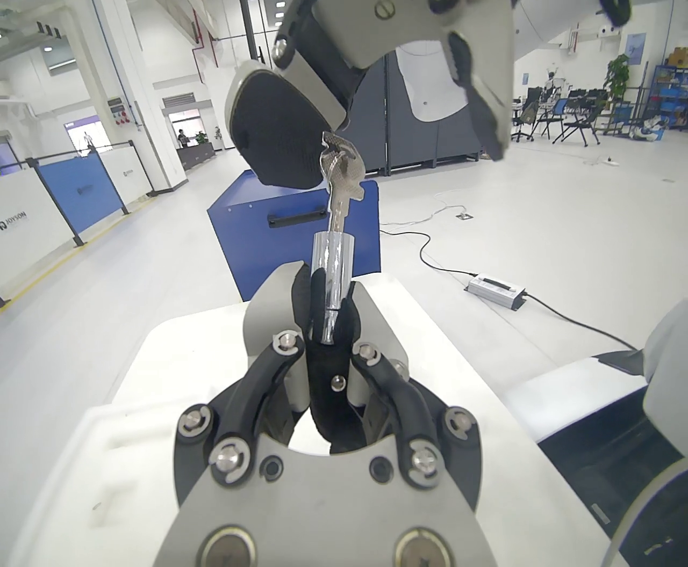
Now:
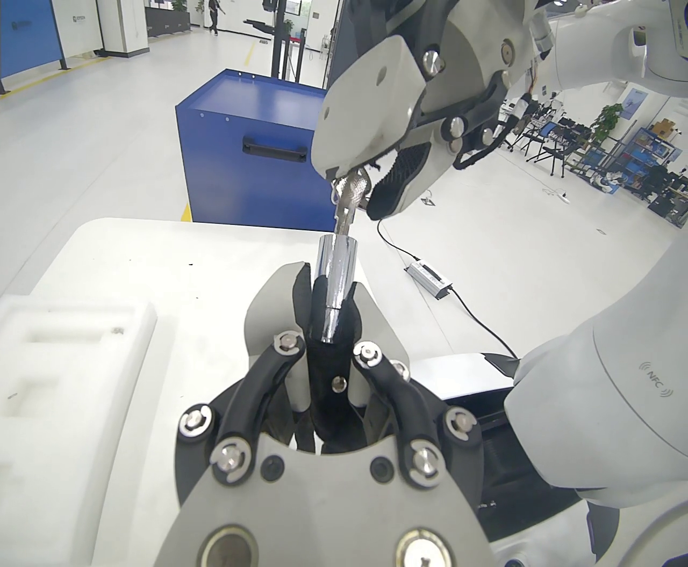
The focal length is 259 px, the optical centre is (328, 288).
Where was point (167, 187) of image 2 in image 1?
[223, 281]
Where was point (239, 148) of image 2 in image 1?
[266, 226]
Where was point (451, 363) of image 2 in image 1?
[559, 378]
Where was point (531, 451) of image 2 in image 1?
out of view
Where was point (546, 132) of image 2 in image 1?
[561, 110]
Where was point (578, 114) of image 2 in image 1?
[585, 82]
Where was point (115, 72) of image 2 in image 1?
[166, 205]
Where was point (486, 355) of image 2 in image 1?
[599, 357]
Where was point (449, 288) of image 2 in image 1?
[524, 294]
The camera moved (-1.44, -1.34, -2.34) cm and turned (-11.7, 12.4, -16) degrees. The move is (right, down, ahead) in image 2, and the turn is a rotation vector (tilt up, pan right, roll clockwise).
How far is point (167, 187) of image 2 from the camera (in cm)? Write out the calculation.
Same point in image 1: (223, 281)
Lens distortion: small
Without the rotation = (223, 281) rotated by (11.7, -12.4, 16) degrees = (160, 180)
Parallax in x = 160 − 167 = -7 px, too small to triangulate
Depth ≈ 171.0 cm
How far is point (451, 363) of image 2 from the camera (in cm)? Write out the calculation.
Same point in image 1: (559, 378)
Lens distortion: too large to triangulate
Depth ≈ 78.5 cm
